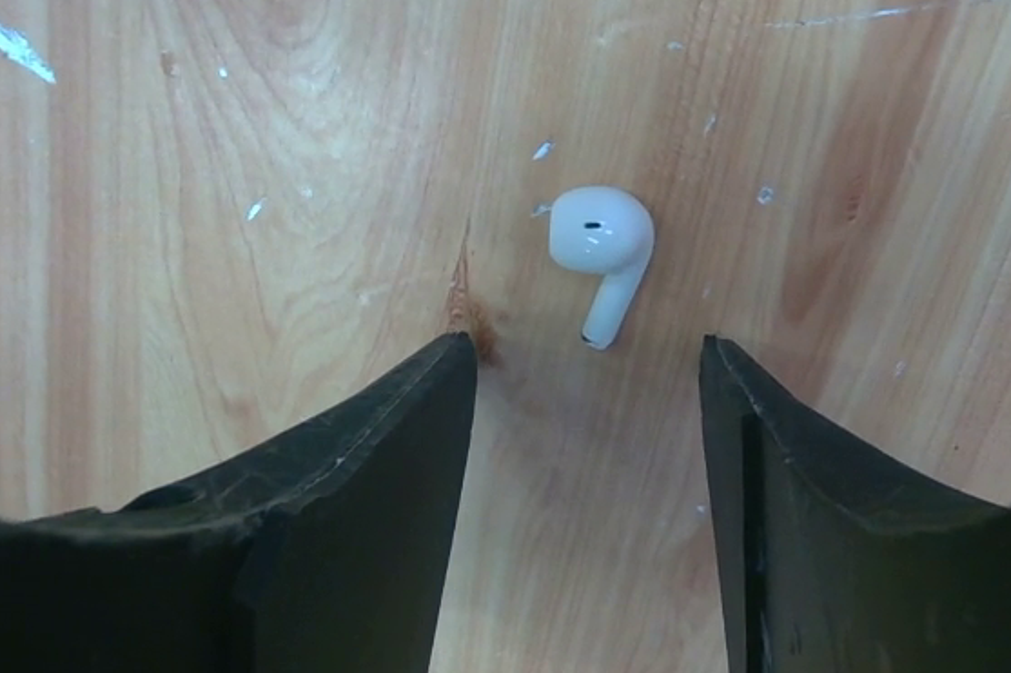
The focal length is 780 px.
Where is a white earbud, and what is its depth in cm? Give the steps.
Pixel: (601, 224)
Endpoints: (561, 265), (645, 271)
Apparent span = √((645 − 561)² + (271 − 265)²) = 84 px
Real span ≈ 1.5 cm
Distance = focal length × real span ÷ apparent span = 780 × 1.5 ÷ 84 = 13.9 cm
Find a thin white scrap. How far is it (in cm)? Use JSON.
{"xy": [8, 39], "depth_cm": 13.2}
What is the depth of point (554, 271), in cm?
14.6
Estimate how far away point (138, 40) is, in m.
0.132
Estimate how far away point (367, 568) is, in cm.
8.4
